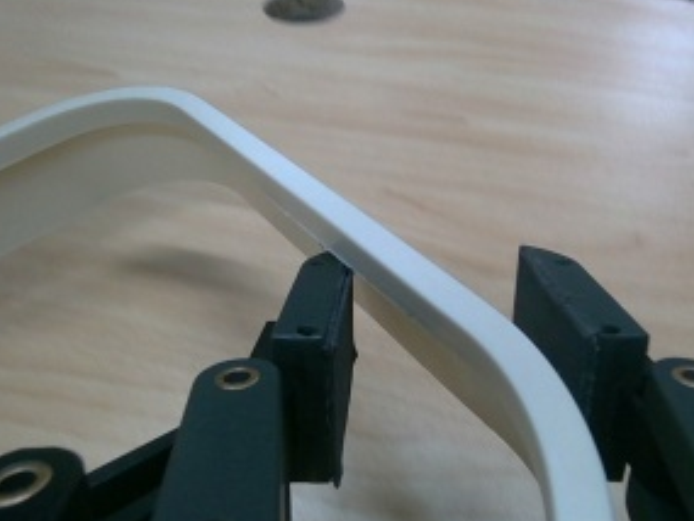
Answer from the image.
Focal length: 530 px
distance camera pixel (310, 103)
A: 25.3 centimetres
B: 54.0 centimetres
A
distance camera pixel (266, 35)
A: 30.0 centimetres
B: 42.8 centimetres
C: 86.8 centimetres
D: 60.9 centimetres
A
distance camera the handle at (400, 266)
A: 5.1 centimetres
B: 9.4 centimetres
B
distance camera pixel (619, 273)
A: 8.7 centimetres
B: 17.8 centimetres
B
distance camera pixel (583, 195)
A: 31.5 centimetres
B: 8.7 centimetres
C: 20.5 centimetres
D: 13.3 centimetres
C
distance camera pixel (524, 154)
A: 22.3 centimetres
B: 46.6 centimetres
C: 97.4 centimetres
A
